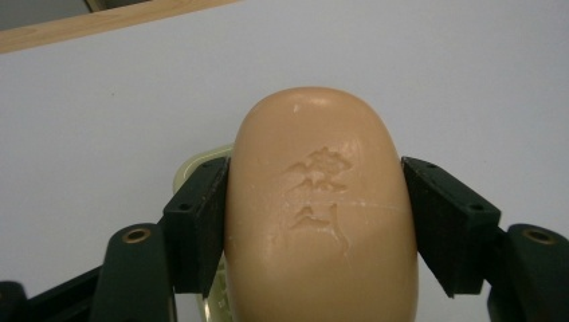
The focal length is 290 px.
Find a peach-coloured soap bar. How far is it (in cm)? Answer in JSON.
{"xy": [321, 248], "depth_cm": 7.2}
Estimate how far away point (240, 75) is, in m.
0.249
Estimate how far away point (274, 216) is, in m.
0.076
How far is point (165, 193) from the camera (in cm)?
18.9
